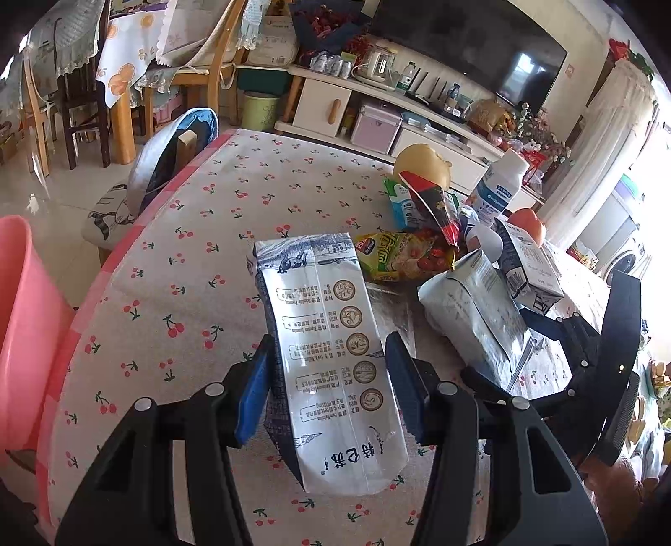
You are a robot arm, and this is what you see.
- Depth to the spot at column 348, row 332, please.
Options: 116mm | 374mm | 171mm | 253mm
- 116mm
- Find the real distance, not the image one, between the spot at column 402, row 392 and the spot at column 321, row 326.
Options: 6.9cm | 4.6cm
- 4.6cm
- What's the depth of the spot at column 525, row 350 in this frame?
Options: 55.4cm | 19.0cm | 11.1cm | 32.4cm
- 19.0cm
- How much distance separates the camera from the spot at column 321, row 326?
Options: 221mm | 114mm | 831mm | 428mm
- 114mm
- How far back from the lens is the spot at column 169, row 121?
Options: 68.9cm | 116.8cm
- 116.8cm
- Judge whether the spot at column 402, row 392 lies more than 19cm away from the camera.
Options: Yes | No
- No
